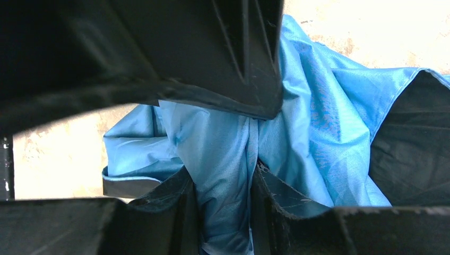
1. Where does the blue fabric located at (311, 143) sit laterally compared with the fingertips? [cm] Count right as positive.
4.4
